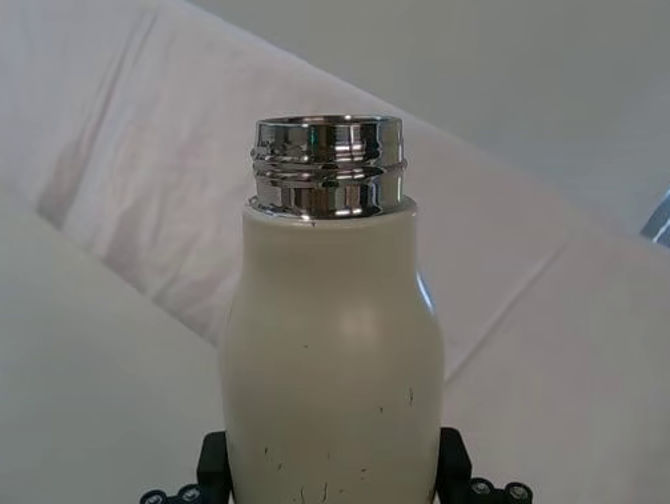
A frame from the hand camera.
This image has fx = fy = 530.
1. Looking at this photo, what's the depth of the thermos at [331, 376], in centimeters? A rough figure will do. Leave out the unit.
13
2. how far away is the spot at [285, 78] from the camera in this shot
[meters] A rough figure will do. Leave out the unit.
0.58
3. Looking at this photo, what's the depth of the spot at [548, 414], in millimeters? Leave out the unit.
501
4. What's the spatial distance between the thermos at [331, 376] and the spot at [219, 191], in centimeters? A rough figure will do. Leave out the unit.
51
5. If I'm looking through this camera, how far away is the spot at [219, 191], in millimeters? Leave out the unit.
614
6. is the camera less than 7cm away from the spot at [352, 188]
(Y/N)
N
